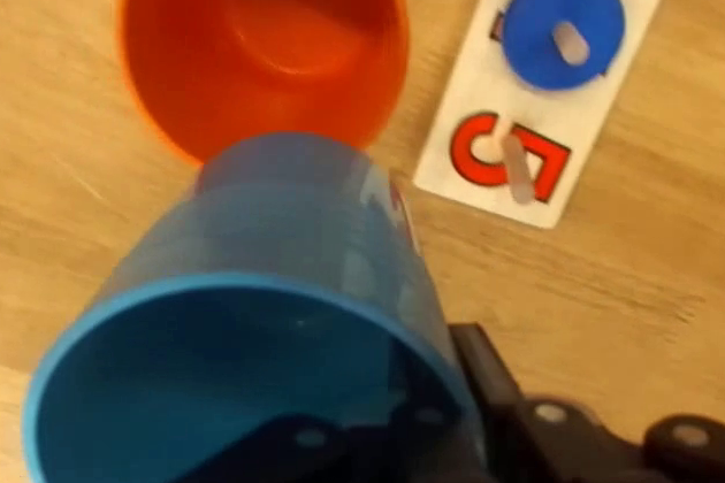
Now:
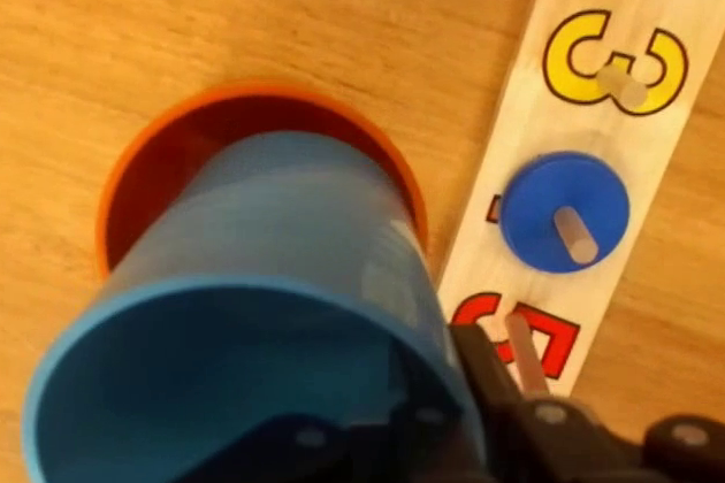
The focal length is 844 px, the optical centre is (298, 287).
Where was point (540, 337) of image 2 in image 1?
[533, 159]
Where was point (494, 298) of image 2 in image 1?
[491, 118]
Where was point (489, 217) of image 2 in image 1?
[492, 35]
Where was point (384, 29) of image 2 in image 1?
out of view
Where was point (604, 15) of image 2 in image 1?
out of view
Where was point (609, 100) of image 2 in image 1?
out of view
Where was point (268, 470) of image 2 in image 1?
on the gripper
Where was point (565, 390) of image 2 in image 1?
[553, 214]
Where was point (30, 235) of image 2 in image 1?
[56, 42]
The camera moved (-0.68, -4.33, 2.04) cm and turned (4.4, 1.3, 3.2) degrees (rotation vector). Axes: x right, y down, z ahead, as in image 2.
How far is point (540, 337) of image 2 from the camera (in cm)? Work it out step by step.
In image 1: (533, 159)
Lens distortion: small
With the camera's turn undone = (533, 159) rotated by (-4.4, -1.3, -3.2) degrees = (505, 213)
Parallax in y = 213 - 337 = -124 px
Pixels from centre = 213 - 287 = -74 px
Depth = (focal length * move down - pixels from centre * move ahead) / parallax = (844 * (-4.33) - (-74) * 2.04) / (-124) = (-3654.52 - (-150.96)) / (-124) = -3503.56 / (-124) = 28.3 cm
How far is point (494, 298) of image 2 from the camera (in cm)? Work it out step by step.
In image 1: (491, 118)
Lens distortion: small
With the camera's turn undone = (491, 118) rotated by (-4.4, -1.3, -3.2) degrees = (461, 175)
Parallax in y = 175 - 298 = -123 px
Pixels from centre = 175 - 287 = -112 px
Depth = (focal length * move down - pixels from centre * move ahead) / parallax = (844 * (-4.33) - (-112) * 2.04) / (-123) = (-3654.52 - (-228.48)) / (-123) = -3426.04 / (-123) = 27.9 cm
